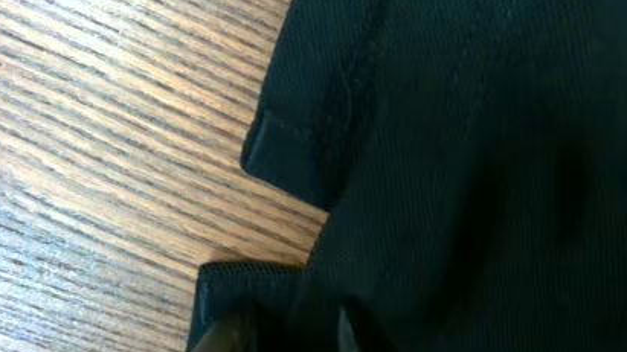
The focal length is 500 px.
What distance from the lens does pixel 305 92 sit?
0.090 metres

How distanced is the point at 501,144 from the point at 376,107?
2.5cm

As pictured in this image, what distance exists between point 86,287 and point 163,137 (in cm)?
3.4

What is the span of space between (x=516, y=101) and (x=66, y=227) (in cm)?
8.9

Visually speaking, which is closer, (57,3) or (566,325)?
(57,3)

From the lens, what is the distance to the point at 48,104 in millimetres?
89

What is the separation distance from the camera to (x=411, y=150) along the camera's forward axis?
0.311 ft

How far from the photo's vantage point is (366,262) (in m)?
0.098

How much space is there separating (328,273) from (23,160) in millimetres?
62

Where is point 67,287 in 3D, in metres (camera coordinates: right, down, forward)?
(-0.049, 0.022, 0.097)

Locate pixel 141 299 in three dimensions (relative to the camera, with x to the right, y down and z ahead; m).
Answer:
(-0.034, 0.024, 0.099)

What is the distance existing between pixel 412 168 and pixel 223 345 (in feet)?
0.153

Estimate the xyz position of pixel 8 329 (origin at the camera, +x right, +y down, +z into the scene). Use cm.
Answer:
(-6.1, 3.1, 9.9)

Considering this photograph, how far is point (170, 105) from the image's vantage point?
0.090 metres

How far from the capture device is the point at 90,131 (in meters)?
0.091

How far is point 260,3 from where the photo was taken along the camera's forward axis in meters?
0.087

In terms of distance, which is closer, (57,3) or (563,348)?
(57,3)

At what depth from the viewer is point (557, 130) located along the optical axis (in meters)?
0.096

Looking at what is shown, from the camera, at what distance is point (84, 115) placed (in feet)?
0.294

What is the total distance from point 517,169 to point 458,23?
0.031 metres
